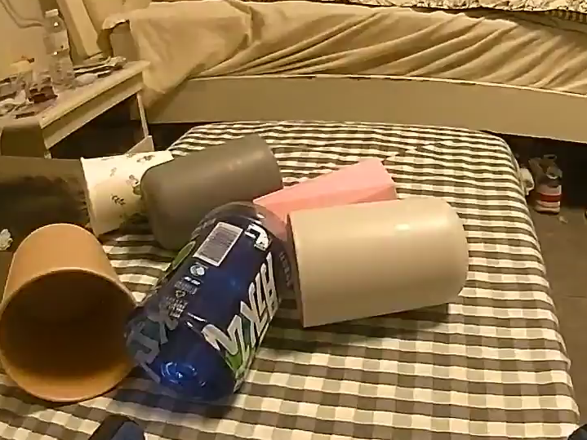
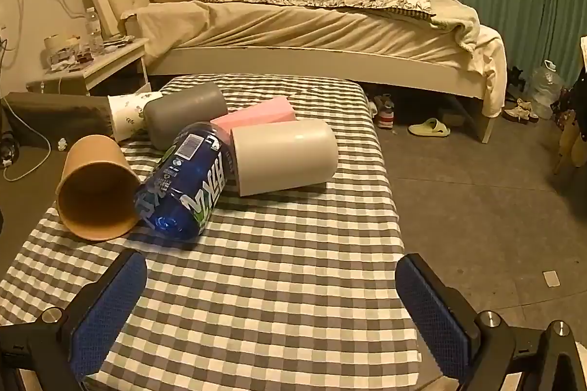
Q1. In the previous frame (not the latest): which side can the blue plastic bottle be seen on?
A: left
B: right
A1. A

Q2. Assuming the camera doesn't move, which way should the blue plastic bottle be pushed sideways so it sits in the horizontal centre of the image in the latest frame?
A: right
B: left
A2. A

